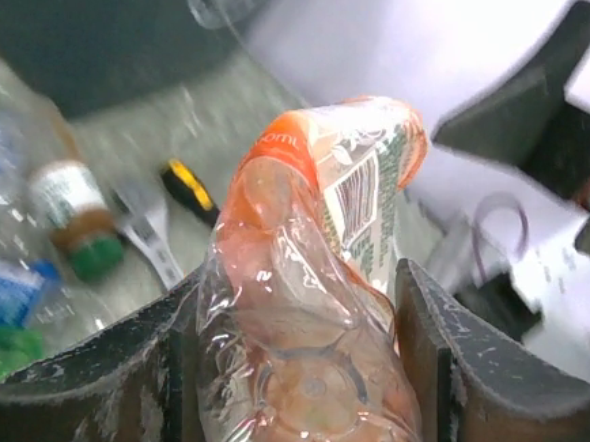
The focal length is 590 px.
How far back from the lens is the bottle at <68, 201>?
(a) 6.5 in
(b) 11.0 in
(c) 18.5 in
c
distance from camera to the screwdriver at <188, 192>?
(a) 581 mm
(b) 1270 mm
a
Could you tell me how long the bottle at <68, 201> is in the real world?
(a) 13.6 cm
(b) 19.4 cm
a
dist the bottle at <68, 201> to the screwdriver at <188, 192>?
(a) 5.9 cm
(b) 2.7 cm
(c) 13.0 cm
c
